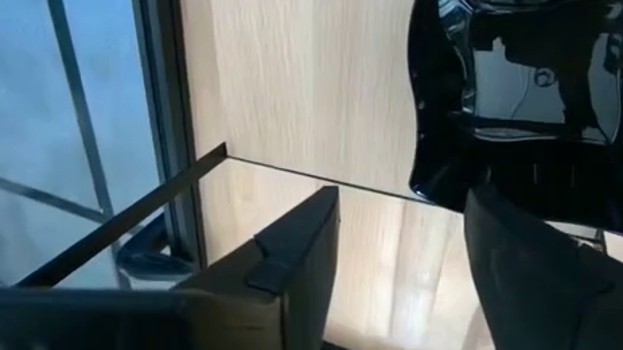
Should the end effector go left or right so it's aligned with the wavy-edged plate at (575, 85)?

right

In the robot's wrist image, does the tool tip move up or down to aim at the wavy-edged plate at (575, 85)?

up

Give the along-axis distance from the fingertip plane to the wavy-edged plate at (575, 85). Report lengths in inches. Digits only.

3.2

